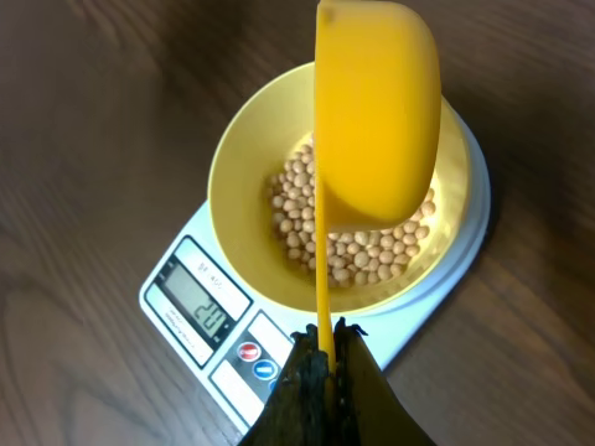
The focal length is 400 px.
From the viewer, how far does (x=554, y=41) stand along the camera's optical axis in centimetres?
24.1

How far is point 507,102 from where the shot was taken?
0.241m

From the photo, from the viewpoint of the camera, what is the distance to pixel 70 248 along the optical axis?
1.081ft

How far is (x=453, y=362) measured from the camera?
0.713ft

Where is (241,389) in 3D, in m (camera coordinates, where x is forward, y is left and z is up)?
(0.236, 0.033, -0.097)

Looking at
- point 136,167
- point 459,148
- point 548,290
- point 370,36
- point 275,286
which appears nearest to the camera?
point 370,36

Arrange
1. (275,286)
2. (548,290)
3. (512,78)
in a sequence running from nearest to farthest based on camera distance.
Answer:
(275,286) < (548,290) < (512,78)

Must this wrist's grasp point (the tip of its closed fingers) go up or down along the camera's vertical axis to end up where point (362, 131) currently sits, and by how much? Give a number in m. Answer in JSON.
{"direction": "up", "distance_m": 0.056}

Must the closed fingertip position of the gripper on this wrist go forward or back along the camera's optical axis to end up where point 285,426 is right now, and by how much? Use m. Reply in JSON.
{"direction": "back", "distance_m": 0.037}

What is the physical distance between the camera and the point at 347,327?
9.0 cm

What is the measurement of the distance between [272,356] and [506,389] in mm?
127

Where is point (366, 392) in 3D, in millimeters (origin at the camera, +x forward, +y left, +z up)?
(65, -11, -27)

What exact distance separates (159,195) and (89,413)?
16.1cm

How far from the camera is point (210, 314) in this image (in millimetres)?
253

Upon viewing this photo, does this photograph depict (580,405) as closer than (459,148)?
No

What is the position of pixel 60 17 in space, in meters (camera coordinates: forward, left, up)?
(0.408, 0.236, 0.204)

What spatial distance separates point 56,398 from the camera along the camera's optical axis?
29.9 centimetres

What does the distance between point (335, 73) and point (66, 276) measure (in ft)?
1.006

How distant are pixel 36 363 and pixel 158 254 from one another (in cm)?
12.7

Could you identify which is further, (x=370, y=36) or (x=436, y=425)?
(x=436, y=425)

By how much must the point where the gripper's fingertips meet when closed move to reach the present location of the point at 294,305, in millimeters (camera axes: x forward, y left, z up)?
(75, 6, 0)

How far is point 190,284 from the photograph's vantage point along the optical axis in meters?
0.262

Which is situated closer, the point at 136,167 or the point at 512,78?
the point at 512,78

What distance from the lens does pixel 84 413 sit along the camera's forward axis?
0.288 meters

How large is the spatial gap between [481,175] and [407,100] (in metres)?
0.126

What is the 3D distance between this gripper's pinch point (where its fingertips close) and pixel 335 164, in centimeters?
4.9

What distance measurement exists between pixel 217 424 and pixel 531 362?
18.7 cm
